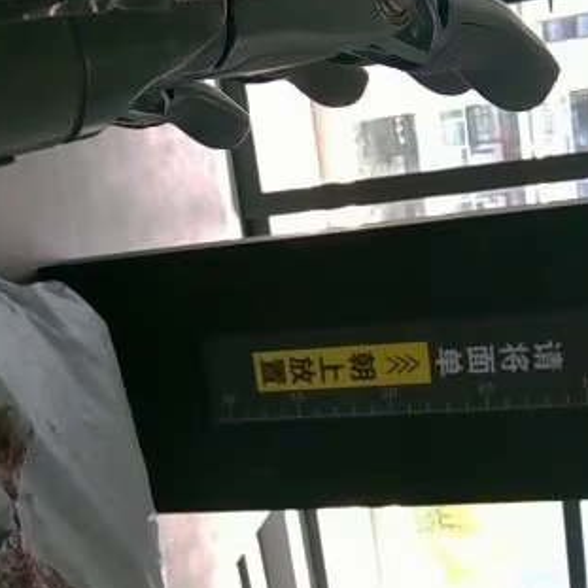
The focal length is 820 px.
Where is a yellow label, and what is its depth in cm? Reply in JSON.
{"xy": [367, 363], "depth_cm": 37.5}
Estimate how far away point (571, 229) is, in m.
0.345
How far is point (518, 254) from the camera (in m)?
0.352
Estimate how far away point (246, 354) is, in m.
0.387
